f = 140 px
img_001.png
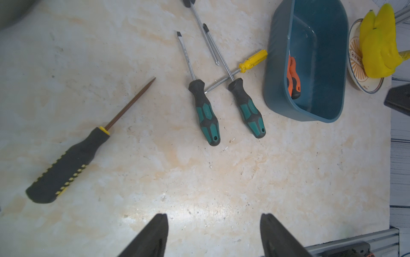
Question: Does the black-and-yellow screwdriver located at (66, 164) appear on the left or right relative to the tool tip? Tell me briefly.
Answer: Left, as far as I can tell.

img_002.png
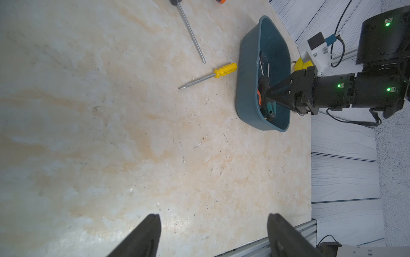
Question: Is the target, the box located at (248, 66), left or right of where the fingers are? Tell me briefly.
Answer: Right!

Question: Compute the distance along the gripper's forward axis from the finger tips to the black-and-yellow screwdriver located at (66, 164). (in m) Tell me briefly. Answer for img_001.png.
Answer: I'd say 0.067 metres.

